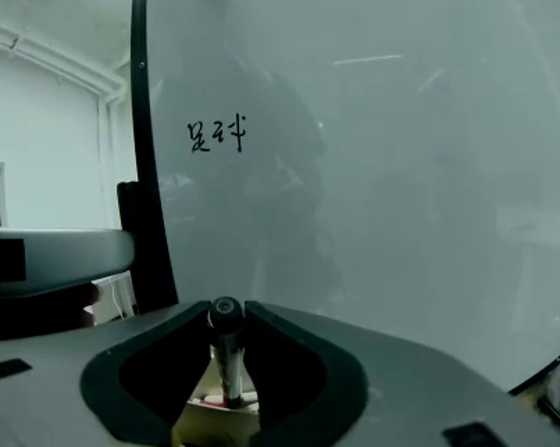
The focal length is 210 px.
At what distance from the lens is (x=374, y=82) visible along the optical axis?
0.14 m

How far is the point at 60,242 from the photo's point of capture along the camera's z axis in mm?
59

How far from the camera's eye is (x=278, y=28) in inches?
5.16

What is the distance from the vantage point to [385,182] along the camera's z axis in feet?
0.47

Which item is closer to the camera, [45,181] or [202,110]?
[202,110]

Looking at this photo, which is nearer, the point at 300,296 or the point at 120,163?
the point at 300,296

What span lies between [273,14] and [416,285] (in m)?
0.24

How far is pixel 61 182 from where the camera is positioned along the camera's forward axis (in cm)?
129.8

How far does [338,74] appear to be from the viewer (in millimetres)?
135

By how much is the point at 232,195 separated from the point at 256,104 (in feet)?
0.23

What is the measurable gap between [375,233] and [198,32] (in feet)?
0.71

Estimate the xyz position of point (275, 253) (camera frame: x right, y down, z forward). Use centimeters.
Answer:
(-0.3, 2.1, 15.0)

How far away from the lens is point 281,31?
131 mm

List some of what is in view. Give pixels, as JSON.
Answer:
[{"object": "whiteboard marker", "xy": [228, 363]}]

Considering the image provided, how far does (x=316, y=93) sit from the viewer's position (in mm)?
137

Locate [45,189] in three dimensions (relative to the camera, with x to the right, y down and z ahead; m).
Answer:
(-2.042, -0.268, 1.128)

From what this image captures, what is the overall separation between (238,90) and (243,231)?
106 millimetres

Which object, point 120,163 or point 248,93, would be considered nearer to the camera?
point 248,93
